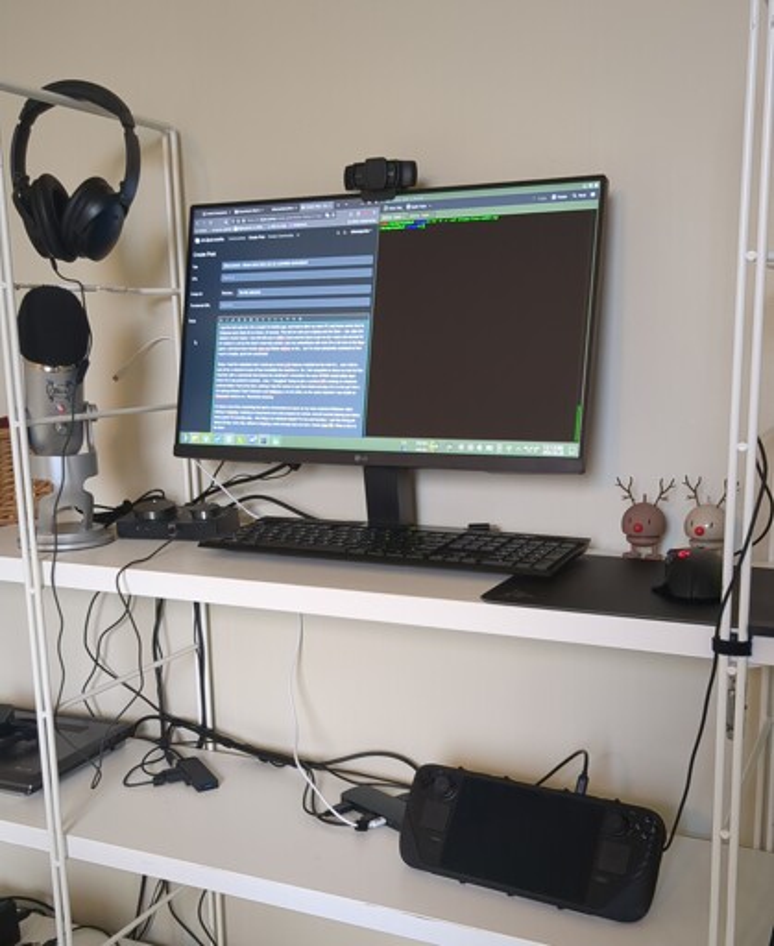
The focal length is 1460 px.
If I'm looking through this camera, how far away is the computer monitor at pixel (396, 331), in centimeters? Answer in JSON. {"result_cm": 164.9}
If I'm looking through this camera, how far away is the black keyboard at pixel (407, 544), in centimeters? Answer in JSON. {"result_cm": 158.4}
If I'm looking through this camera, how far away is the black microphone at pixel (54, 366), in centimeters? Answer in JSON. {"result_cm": 167.4}
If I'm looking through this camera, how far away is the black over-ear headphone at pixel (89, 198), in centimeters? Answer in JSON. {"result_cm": 164.3}
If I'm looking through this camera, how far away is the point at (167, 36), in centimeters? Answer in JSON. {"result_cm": 185.2}
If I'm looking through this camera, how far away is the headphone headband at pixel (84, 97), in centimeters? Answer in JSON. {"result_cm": 167.9}
